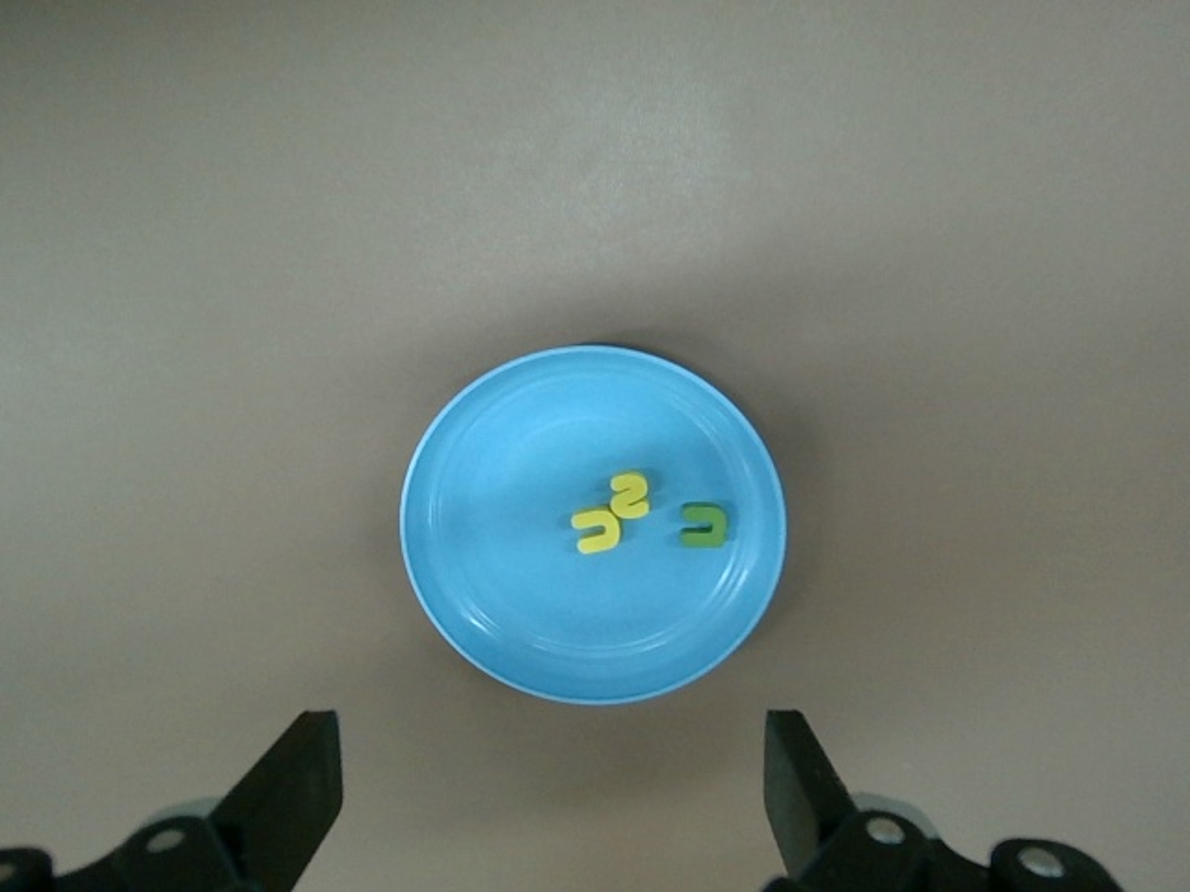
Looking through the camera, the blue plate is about 40.1 cm away.
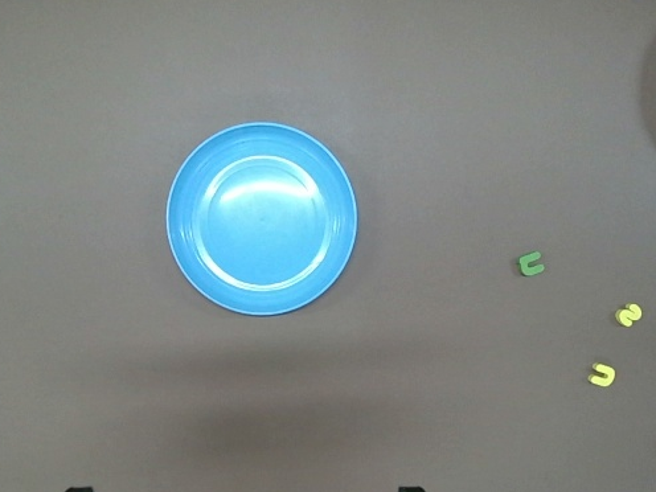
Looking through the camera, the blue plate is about 55.0 cm away.
